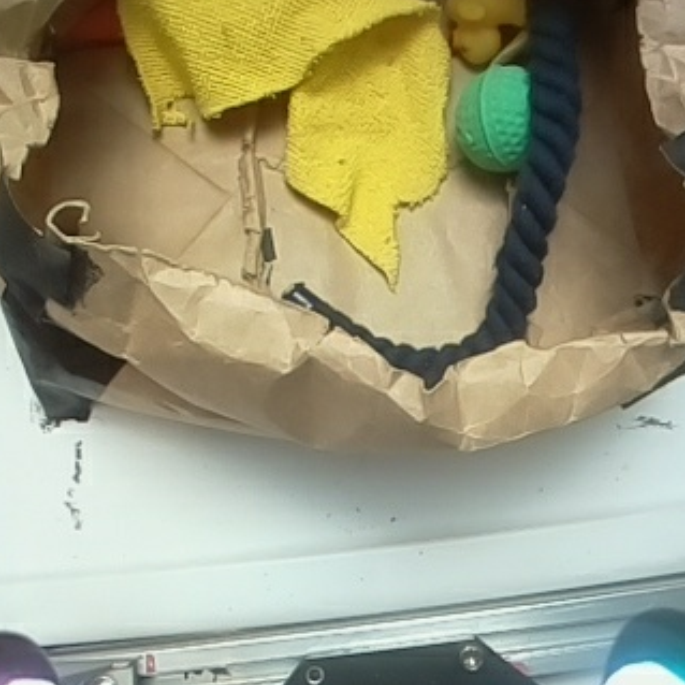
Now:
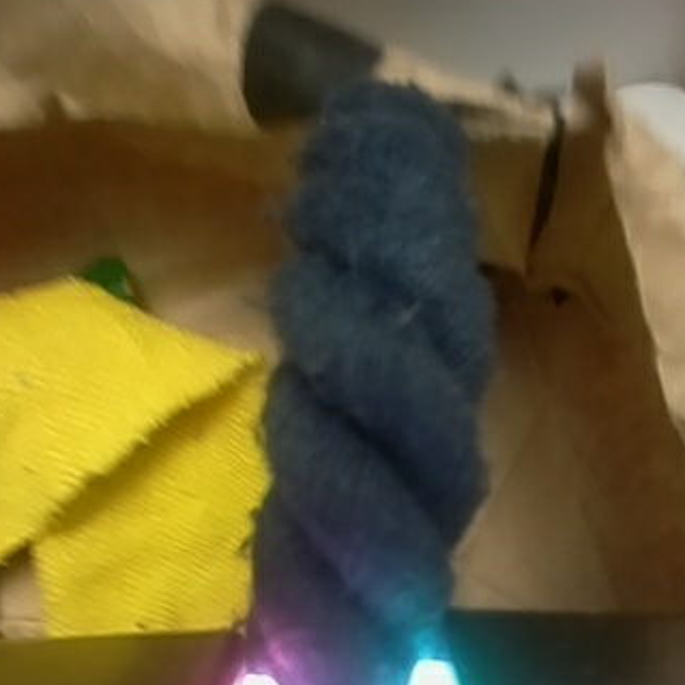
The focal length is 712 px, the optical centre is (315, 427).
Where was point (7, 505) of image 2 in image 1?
[284, 62]
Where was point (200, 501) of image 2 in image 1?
[385, 100]
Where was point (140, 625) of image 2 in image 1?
[340, 162]
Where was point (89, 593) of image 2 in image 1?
[312, 136]
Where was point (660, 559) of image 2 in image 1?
[664, 187]
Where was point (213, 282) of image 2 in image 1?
out of view
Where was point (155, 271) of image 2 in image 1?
out of view
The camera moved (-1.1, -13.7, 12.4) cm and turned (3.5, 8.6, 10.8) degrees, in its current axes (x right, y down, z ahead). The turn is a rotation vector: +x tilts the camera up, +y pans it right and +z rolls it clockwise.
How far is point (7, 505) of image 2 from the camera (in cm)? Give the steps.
Match in image 1: (284, 62)
Lens distortion: small
With the camera's turn undone = (284, 62) rotated by (-3.5, -8.6, -10.8) degrees = (114, 129)
Shift in y = 129 - 505 = -376 px
Pixels from centre = 129 - 427 = -298 px
Depth = (focal length × move down - pixels from centre × move ahead) / shift = (712 × (-13.7) - (-298) × 12.4) / (-376) = (-9754.4 - (-3695.2)) / (-376) = -6059.2 / (-376) = 16.1 cm
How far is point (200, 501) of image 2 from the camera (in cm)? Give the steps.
Match in image 1: (385, 100)
Lens distortion: small
With the camera's turn undone = (385, 100) rotated by (-3.5, -8.6, -10.8) degrees = (221, 153)
Shift in y = 153 - 501 = -348 px
Pixels from centre = 153 - 427 = -274 px
Depth = (focal length × move down - pixels from centre × move ahead) / shift = (712 × (-13.7) - (-274) × 12.4) / (-348) = (-9754.4 - (-3397.6)) / (-348) = -6356.8 / (-348) = 18.3 cm
